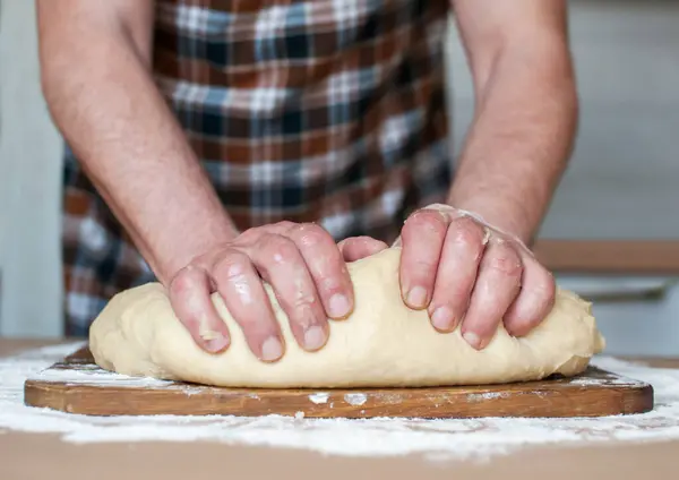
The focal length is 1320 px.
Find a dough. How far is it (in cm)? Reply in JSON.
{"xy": [347, 348], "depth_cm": 73.1}
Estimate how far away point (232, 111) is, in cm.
106.8
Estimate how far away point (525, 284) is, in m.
0.77
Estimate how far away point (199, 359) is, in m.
0.73
